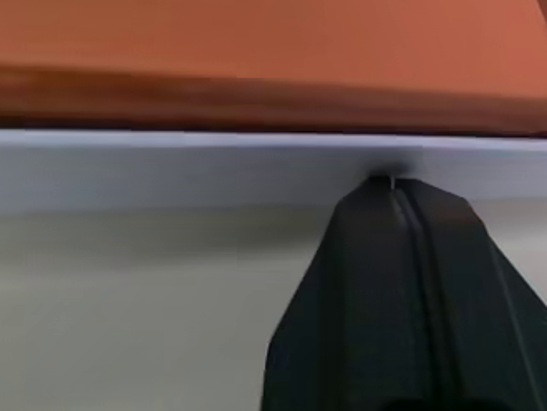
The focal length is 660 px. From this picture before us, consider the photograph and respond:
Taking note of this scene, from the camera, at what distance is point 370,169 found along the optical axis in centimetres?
9.6

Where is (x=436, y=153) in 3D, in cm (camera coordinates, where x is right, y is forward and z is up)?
(2.5, 9.7, 0.8)

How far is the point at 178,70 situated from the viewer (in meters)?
0.084

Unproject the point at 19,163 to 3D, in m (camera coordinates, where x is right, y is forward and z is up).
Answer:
(-0.030, 0.081, 0.005)

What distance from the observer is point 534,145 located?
0.109 metres

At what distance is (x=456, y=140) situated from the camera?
0.321 feet

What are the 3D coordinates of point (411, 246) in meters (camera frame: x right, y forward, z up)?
(0.015, 0.072, -0.004)

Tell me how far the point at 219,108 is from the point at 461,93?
0.040m

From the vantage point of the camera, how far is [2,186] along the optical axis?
0.083 metres

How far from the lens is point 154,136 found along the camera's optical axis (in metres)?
0.082

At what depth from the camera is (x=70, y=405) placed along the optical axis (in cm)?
8.5

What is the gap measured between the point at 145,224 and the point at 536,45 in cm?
7.7

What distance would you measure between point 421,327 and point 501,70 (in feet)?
0.202

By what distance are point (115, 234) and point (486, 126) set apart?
0.194 feet

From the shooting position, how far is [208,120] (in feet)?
0.276

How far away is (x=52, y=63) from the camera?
78 millimetres
